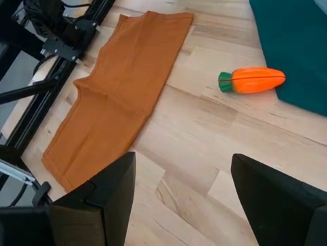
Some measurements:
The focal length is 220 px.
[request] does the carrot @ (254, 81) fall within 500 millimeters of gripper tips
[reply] yes
